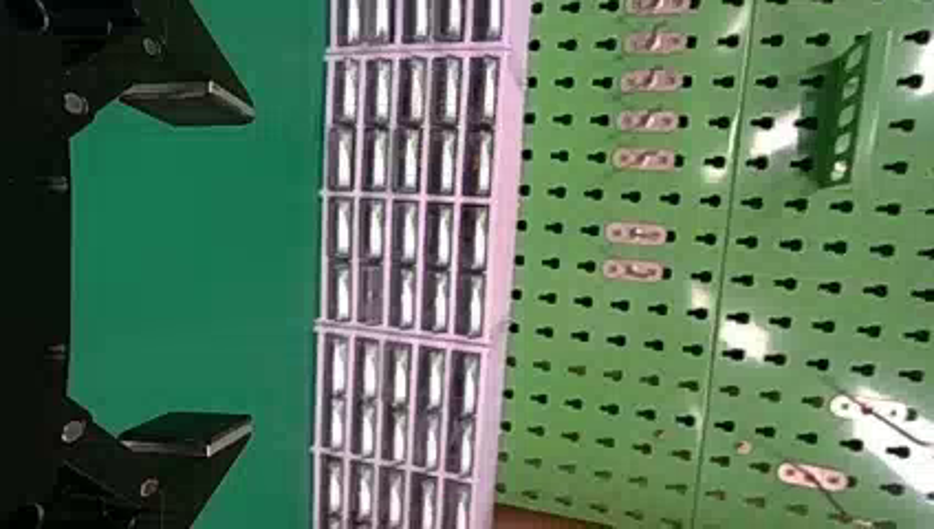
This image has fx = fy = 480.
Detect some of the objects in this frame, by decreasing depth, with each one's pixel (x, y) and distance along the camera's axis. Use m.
1. green pegboard: [723, 292]; 0.621 m
2. pink storage rack: [426, 102]; 0.537 m
3. green pegboard: [197, 263]; 0.431 m

